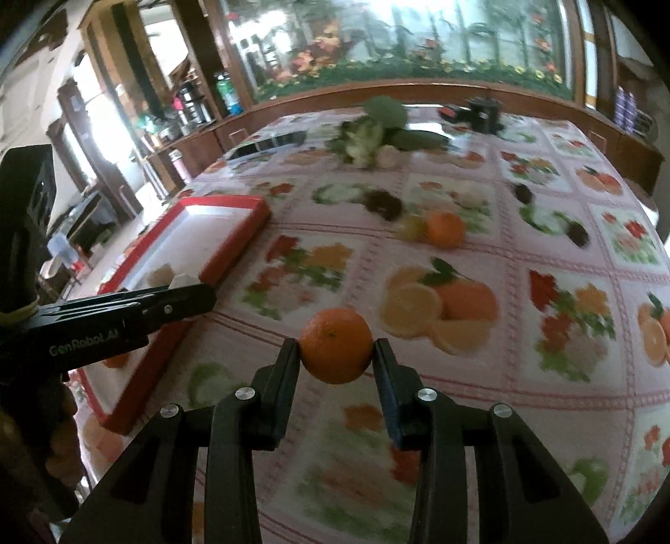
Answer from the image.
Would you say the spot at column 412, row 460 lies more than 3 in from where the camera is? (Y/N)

Y

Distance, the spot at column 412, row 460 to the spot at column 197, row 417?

Approximately 5 in.

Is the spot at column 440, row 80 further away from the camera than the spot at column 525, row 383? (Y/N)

Y

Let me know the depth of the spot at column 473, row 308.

The camera is 6 in from the spot at column 473, row 308.

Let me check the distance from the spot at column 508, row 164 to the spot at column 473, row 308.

10 in or so.

